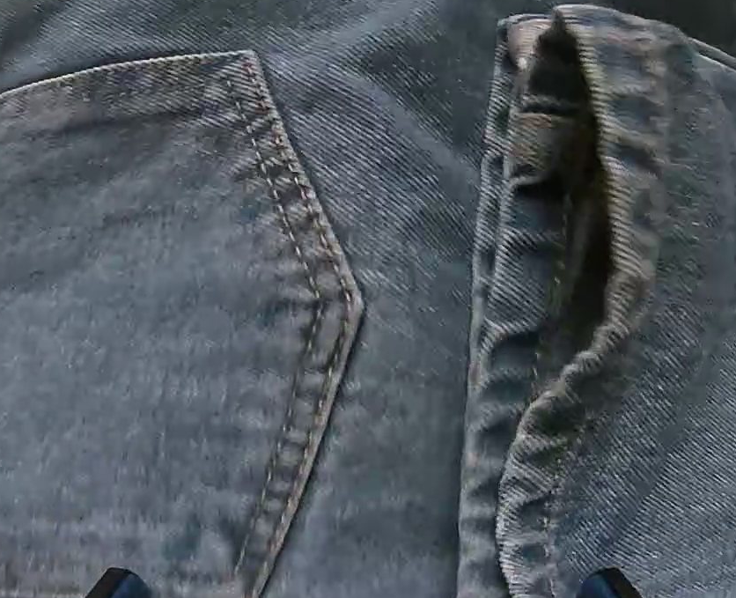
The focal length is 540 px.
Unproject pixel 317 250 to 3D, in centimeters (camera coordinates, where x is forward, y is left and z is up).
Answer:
(10.4, 1.0, 0.9)

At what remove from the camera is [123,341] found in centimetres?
10.3

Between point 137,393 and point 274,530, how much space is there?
0.04 metres

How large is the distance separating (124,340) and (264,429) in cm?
3.5

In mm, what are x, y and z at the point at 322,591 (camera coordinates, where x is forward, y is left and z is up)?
(97, 9, -58)

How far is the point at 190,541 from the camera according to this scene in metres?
0.10

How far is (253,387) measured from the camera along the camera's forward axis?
0.10 meters

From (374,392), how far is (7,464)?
0.09 metres

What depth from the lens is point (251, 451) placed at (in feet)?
0.33

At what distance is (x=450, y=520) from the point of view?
0.10 metres

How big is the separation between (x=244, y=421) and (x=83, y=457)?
3.7cm

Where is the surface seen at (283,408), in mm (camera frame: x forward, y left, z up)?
(100, 16, -21)

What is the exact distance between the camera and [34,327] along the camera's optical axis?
10.5 cm

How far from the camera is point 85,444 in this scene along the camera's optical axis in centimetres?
9.9

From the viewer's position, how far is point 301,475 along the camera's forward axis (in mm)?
99

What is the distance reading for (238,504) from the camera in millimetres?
98

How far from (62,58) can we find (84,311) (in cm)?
6.7

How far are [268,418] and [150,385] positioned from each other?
0.03 metres
